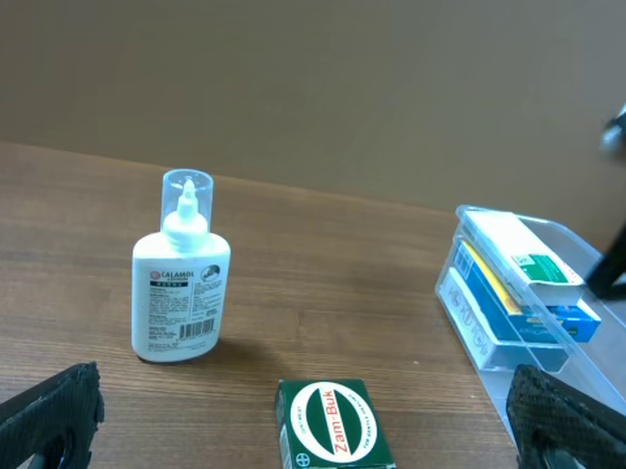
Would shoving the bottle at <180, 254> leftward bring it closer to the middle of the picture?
no
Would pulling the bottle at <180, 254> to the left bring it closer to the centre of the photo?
no
